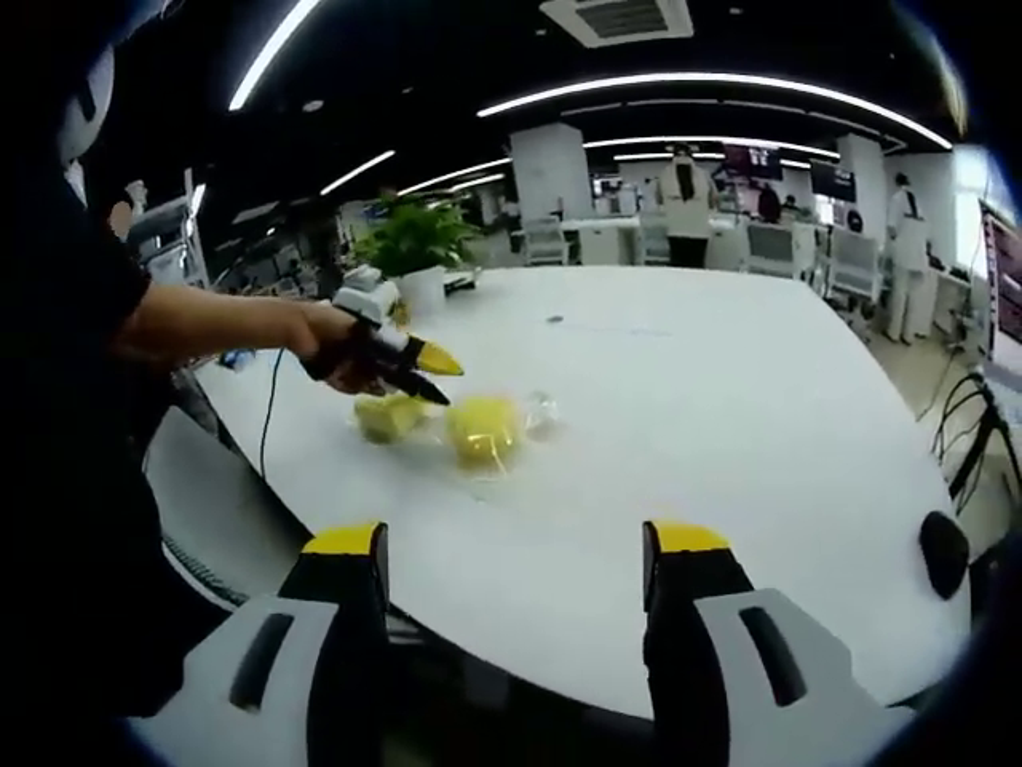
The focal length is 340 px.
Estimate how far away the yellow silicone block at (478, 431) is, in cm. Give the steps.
True span: about 7.9 cm
Endpoints: (447, 431), (519, 431)
Span in the image = 519 - 447 = 72 px
Depth = focal length * true span / span in the image = 340 * 7.9 / 72 = 37.3 cm
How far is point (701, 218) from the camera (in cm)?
213.4
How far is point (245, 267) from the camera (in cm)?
402.1
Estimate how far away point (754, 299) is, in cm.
66.2
